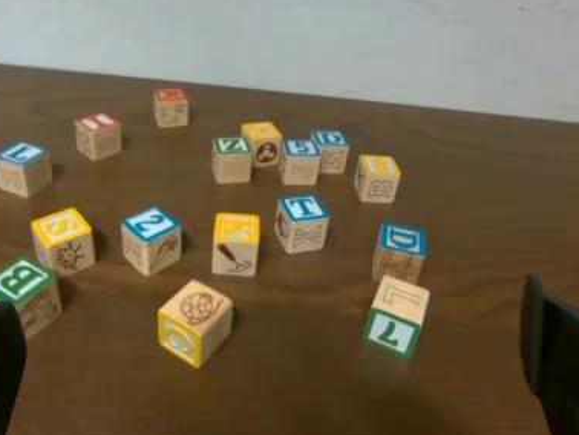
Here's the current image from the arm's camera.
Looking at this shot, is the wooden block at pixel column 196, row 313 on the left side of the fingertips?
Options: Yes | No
Yes
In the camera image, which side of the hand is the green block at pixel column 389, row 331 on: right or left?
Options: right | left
right
